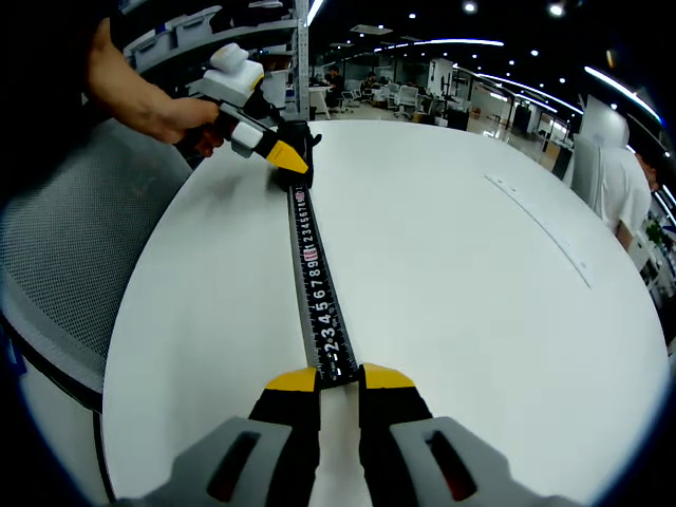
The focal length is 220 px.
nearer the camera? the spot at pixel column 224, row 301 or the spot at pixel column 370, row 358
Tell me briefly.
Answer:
The spot at pixel column 370, row 358 sits closer.
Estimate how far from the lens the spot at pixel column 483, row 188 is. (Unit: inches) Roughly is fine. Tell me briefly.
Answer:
The camera is 12 in from the spot at pixel column 483, row 188.
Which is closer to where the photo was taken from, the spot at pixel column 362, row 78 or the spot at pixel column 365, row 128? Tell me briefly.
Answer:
the spot at pixel column 365, row 128
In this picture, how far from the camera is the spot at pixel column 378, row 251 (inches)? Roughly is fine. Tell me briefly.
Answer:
It's 8 in away.
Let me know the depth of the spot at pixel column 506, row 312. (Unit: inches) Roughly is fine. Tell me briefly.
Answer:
6 in from the camera.
